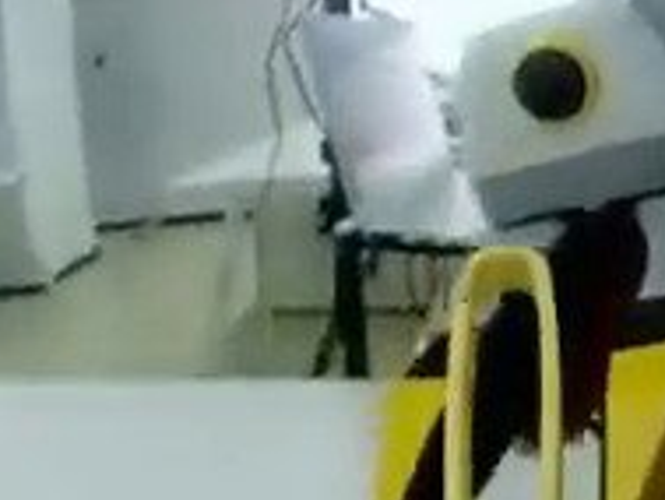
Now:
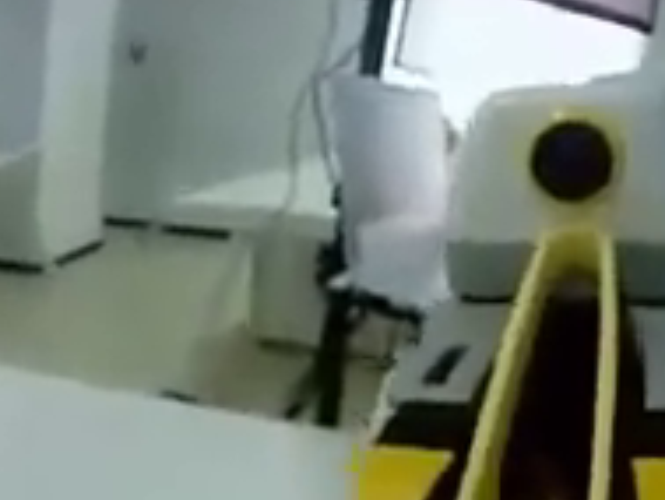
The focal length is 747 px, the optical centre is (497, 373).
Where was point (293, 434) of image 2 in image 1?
[323, 392]
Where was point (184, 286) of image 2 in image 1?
[189, 275]
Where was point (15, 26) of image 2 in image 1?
out of view
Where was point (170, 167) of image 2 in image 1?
[154, 161]
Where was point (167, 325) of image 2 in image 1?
[177, 317]
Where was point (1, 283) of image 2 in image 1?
[6, 310]
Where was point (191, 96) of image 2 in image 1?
[163, 87]
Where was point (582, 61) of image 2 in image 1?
out of view
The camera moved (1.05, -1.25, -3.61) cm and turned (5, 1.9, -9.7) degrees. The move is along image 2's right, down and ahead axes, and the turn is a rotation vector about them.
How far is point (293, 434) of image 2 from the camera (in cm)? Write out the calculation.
Match in image 1: (323, 392)
Lens distortion: small
With the camera's turn undone = (323, 392) rotated by (-5, -1.9, 9.7) degrees = (290, 425)
Shift in y = 425 - 434 = -9 px, too small to triangulate
Depth by eye ≈ 80.9 cm
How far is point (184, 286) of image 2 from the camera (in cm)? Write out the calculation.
Match in image 1: (189, 275)
Lens distortion: too large to triangulate
Depth by eye ≈ 376.4 cm
